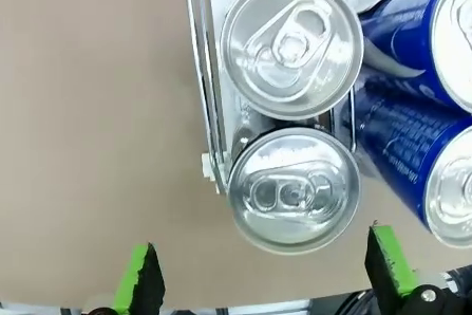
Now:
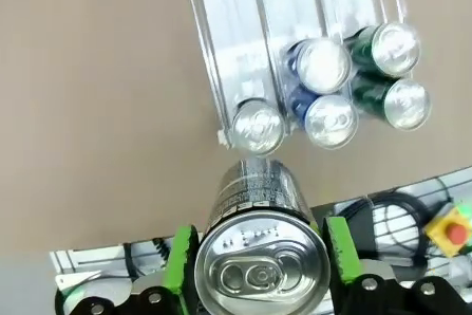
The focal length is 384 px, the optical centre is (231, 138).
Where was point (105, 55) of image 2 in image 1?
[20, 0]
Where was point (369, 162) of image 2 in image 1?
hidden
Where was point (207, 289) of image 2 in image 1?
moved
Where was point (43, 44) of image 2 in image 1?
out of view
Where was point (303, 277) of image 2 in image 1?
moved
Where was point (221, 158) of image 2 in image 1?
[203, 201]
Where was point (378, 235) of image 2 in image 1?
hidden
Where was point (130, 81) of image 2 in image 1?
[55, 49]
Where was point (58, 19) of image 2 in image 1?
out of view
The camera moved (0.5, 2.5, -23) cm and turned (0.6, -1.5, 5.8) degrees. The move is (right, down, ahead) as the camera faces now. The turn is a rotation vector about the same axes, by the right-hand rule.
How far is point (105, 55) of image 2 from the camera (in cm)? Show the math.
Same point in image 1: (20, 0)
Lens distortion: too large to triangulate
Depth by eye ~ 48.1 cm
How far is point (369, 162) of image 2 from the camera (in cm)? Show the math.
Same point in image 1: hidden, so can't triangulate
Depth by eye ~ 50.3 cm
